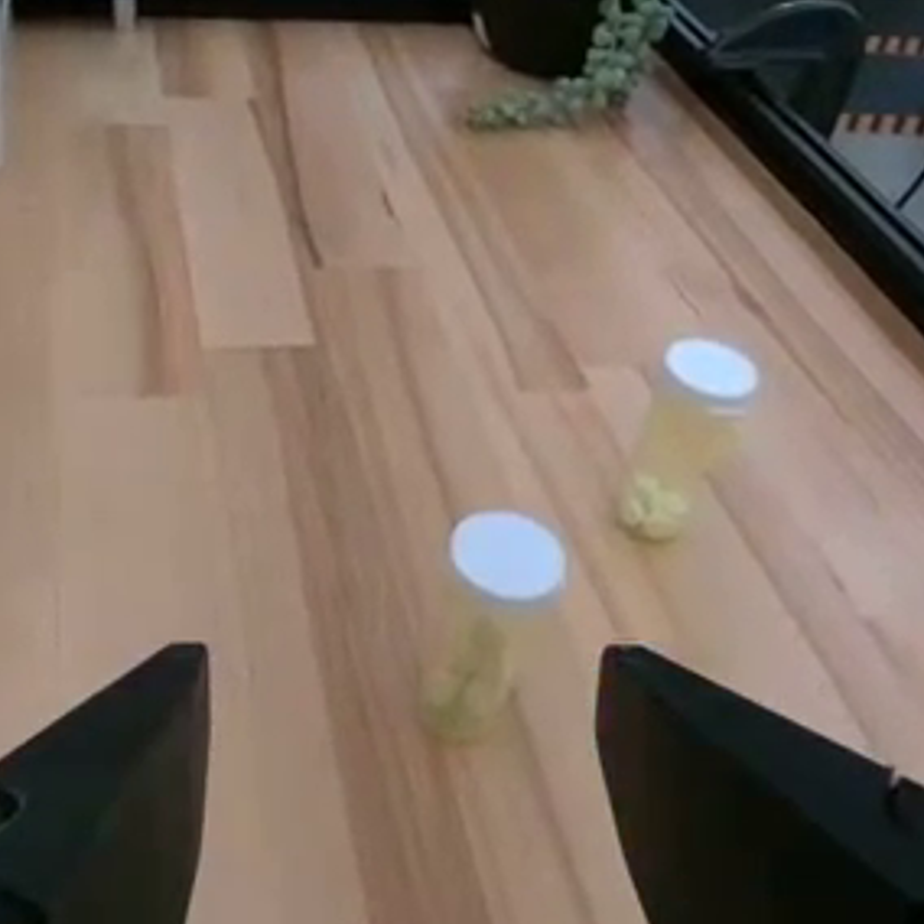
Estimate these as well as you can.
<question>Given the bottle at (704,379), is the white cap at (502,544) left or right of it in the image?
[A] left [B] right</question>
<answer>A</answer>
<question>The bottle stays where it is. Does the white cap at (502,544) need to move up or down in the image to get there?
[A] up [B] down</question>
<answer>A</answer>
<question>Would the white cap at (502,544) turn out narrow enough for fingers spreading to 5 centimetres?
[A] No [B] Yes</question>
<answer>B</answer>
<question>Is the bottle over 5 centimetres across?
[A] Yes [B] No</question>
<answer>B</answer>
